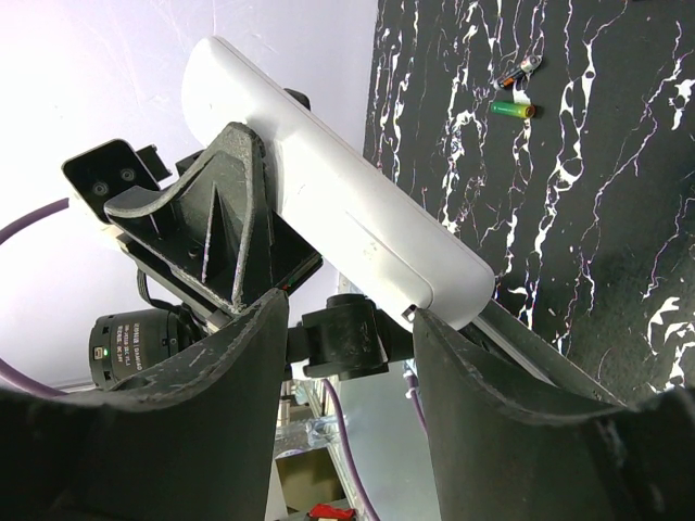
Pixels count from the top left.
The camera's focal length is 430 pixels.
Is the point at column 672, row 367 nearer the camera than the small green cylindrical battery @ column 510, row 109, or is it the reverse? point at column 672, row 367
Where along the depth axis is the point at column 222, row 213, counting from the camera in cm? 17.8
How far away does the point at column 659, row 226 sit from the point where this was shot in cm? 25.4
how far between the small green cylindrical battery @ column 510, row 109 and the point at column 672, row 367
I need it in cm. 22.2
